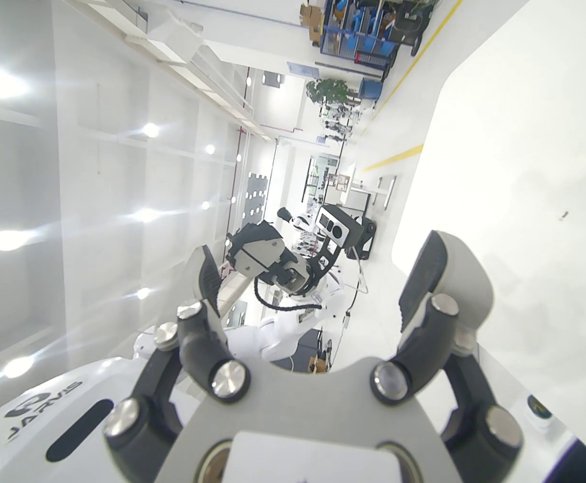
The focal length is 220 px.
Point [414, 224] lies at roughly 0.58 m from the camera.
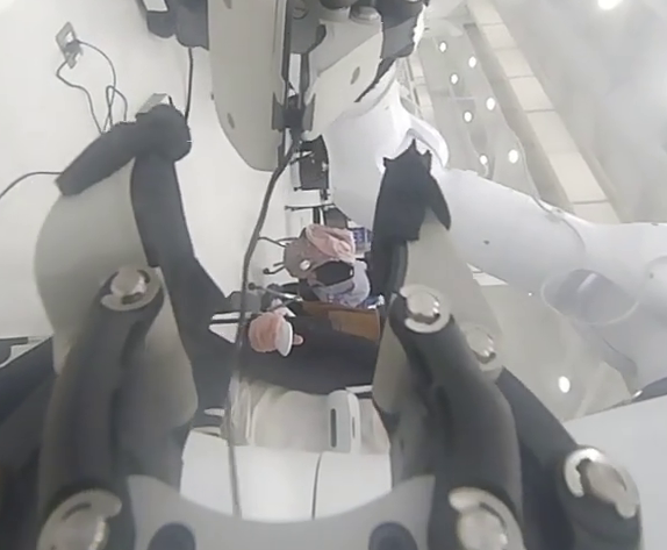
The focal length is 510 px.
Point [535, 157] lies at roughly 5.86 m from the camera.
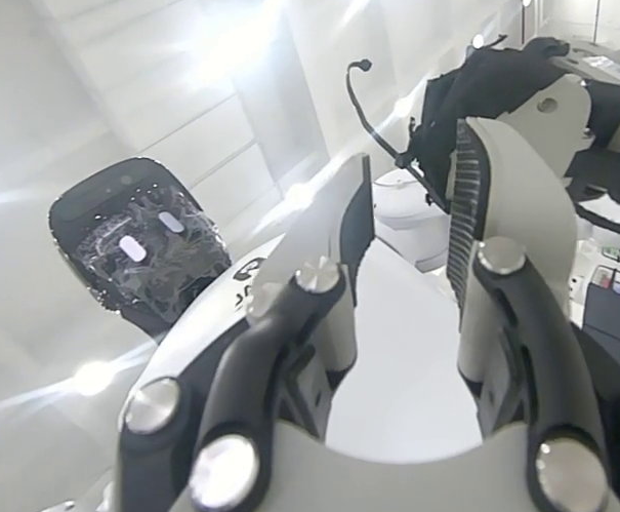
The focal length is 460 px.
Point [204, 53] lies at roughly 4.56 m from the camera.
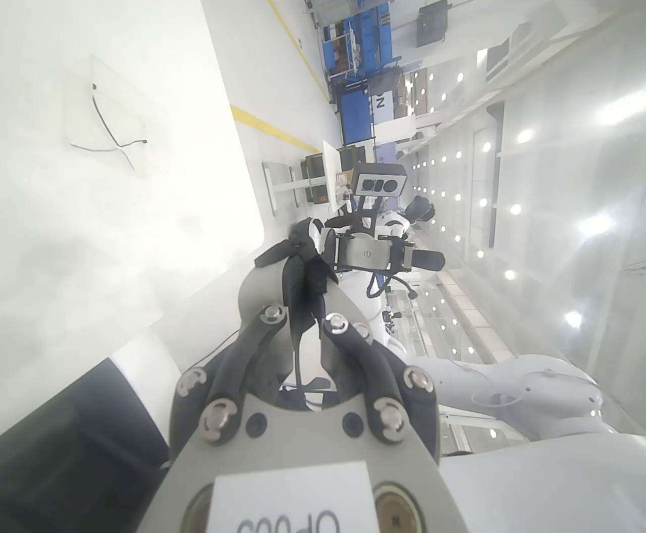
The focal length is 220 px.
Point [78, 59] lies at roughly 0.26 m from the camera.
